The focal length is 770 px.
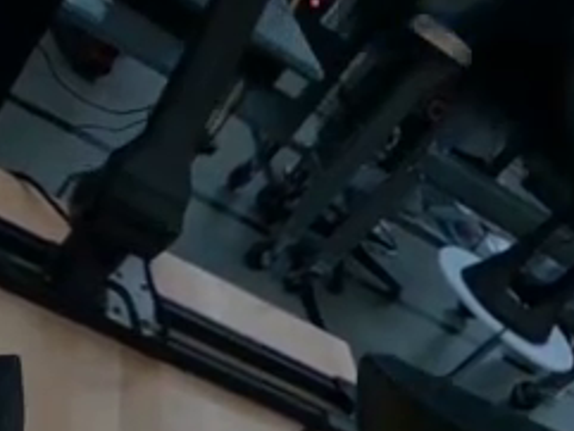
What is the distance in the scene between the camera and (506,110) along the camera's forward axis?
0.37 metres

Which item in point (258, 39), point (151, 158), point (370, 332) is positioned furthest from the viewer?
point (370, 332)

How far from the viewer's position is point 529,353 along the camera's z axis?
1924 millimetres

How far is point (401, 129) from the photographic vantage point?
277.9 cm

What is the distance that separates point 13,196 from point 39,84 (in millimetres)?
2174

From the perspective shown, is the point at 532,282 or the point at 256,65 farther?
the point at 532,282

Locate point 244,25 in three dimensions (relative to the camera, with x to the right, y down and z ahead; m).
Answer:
(-0.038, -0.154, 0.642)

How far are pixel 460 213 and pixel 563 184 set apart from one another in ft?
8.96

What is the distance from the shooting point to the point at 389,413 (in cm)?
9.9

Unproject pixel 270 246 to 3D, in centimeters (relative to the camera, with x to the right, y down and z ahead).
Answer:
(-7.4, 11.4, 287.7)

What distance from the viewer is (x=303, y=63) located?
104.5 centimetres

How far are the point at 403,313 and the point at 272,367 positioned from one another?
2.60 metres

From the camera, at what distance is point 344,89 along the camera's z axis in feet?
10.07

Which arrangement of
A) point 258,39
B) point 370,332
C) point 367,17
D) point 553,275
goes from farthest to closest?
1. point 370,332
2. point 553,275
3. point 258,39
4. point 367,17

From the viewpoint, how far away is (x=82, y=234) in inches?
26.09

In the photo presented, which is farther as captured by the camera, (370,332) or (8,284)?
(370,332)

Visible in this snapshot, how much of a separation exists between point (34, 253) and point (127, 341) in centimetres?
12.0

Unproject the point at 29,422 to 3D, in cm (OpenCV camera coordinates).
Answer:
(-19.5, 15.8, 56.1)

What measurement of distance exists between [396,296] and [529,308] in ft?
4.93

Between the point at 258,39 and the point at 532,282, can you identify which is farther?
the point at 532,282

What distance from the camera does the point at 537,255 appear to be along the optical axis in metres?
1.97

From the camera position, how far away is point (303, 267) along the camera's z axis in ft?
9.51

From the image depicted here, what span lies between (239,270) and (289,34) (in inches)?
67.00
